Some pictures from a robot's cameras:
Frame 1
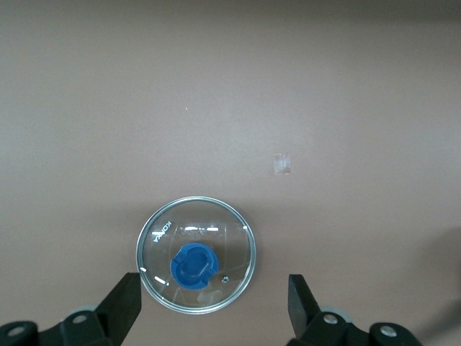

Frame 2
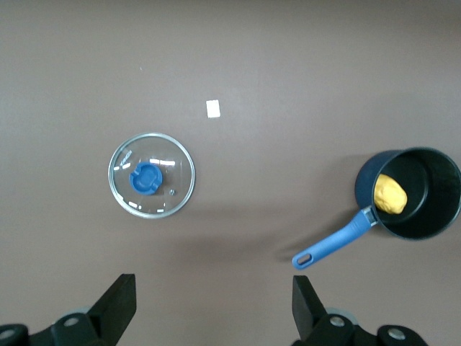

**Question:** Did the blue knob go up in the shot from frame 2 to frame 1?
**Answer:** no

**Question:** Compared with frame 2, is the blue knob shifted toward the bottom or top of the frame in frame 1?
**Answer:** bottom

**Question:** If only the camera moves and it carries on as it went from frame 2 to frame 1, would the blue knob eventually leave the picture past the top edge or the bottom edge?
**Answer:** the bottom edge

